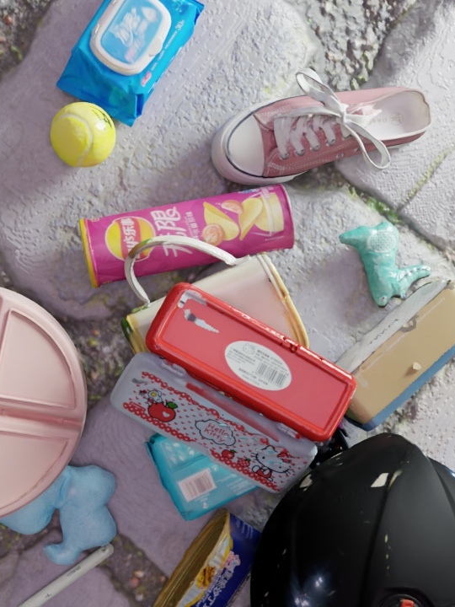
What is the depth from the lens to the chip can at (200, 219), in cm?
78.9
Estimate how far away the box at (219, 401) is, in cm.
73.5
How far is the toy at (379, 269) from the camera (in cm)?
83.1
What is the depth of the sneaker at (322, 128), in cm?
79.6
